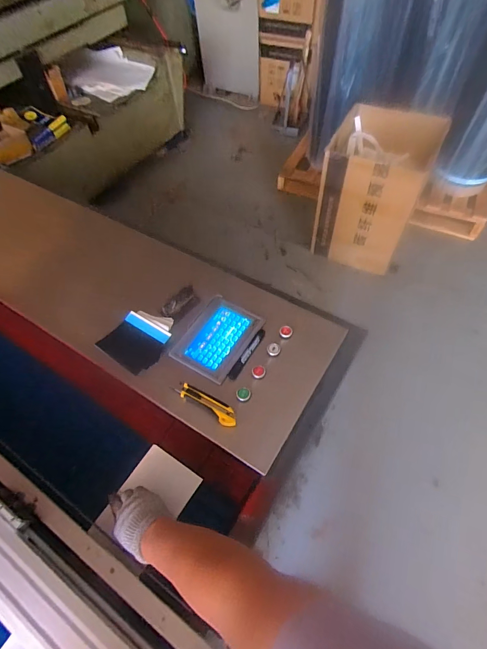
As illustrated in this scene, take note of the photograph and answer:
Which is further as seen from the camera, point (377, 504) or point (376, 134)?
point (376, 134)

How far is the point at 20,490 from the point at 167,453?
0.255 meters

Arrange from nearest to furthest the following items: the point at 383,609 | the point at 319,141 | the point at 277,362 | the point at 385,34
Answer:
the point at 277,362, the point at 383,609, the point at 385,34, the point at 319,141

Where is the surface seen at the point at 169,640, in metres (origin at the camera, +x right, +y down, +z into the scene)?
(-0.100, 0.430, 0.433)

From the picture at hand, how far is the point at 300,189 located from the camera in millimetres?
2243

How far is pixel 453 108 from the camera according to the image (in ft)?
5.593

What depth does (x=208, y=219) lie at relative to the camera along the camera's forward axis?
219.6 cm

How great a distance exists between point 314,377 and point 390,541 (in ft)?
3.116

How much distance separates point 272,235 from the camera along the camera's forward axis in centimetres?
208.3

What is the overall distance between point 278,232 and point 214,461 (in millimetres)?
1699

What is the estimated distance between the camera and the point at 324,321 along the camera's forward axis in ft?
2.666

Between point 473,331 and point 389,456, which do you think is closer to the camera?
point 389,456

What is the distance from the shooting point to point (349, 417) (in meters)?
1.401

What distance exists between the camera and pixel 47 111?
2.239m

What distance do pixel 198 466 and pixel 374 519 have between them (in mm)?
976

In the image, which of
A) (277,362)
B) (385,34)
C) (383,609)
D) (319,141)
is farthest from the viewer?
(319,141)

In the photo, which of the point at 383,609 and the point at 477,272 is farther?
the point at 477,272

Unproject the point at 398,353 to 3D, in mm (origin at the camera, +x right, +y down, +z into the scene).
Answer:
(804, 153, 1725)

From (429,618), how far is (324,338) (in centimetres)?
110.8

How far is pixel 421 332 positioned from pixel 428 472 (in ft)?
2.454

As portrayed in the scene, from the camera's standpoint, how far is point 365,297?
1806 millimetres

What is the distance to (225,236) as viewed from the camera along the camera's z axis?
81.65 inches

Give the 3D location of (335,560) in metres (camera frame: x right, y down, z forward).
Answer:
(0.342, 0.881, 1.198)
